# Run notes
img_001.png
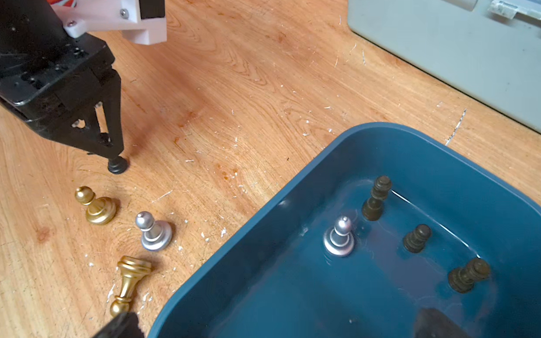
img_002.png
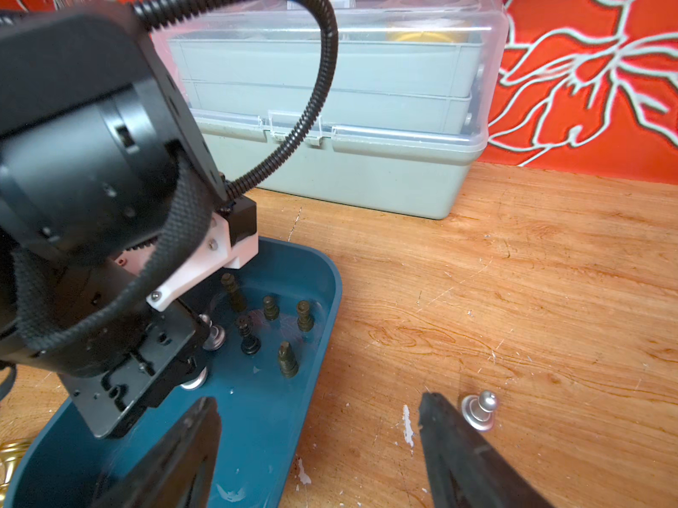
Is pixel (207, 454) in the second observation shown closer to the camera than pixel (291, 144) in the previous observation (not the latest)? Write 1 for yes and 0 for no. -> 1
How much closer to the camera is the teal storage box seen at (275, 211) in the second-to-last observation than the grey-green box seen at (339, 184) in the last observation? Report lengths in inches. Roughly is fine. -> 8 inches
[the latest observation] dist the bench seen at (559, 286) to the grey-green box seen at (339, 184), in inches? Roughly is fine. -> 11 inches
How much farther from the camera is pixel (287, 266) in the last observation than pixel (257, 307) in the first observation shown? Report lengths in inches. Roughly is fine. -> 3 inches
